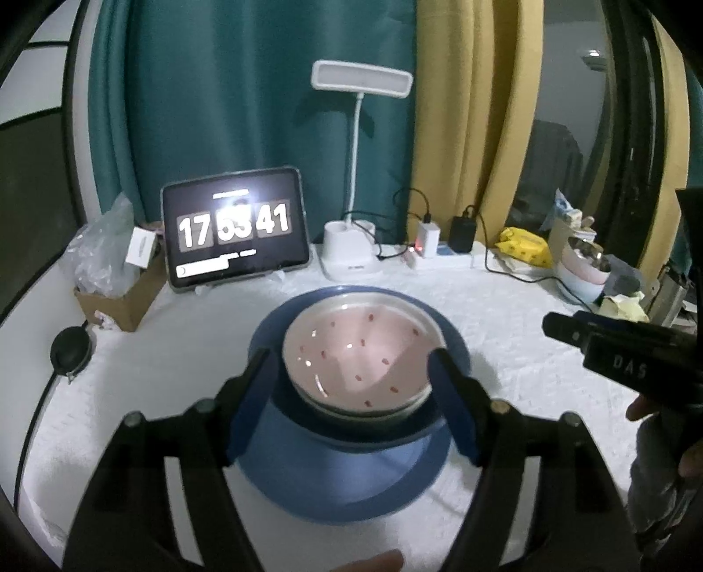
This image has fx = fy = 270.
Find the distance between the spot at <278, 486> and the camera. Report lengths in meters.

0.157 meters

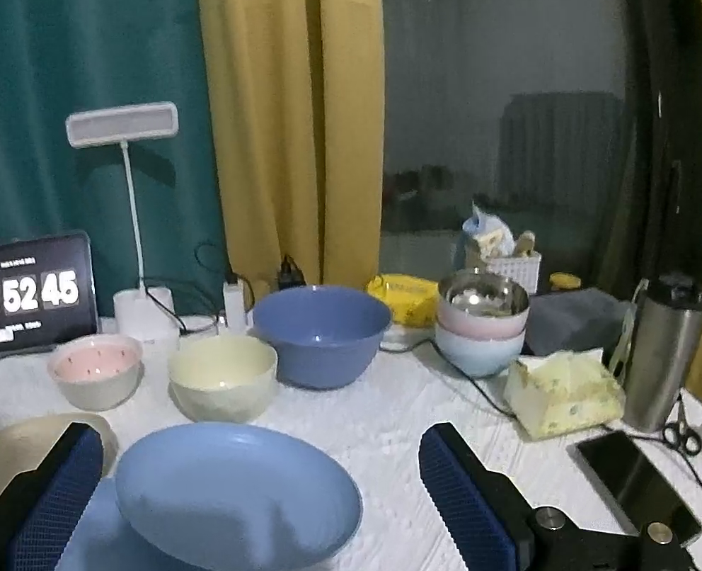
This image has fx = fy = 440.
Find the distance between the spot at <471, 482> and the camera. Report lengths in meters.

0.086 meters

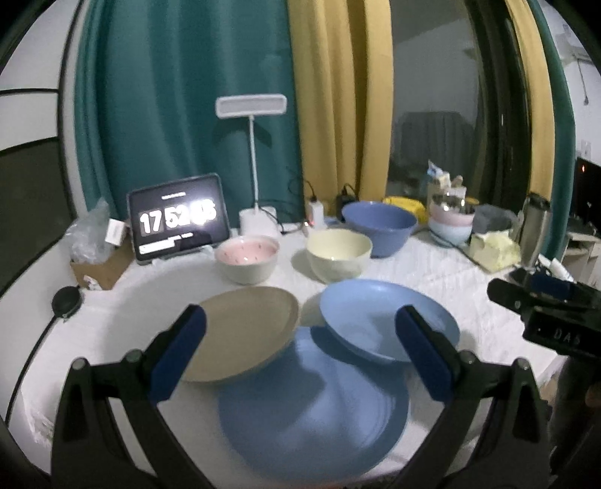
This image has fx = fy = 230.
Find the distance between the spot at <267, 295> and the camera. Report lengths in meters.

0.335 meters

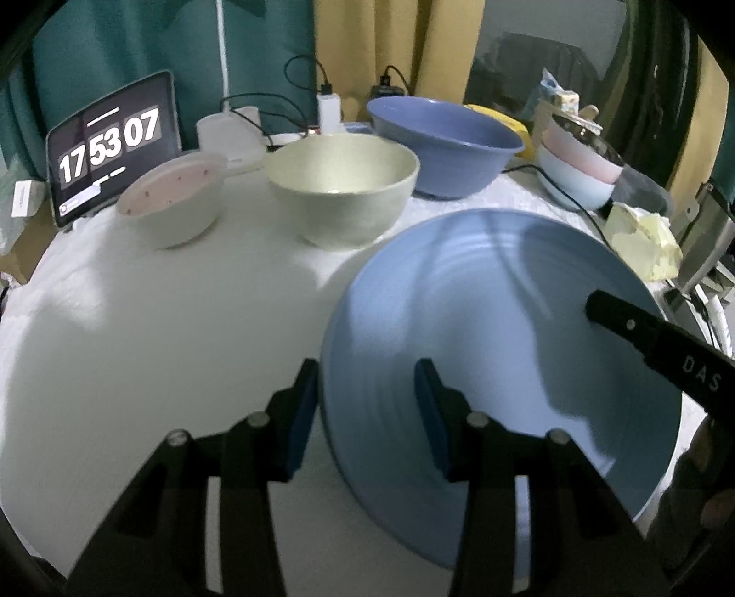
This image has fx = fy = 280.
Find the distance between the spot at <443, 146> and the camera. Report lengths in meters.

0.197 meters

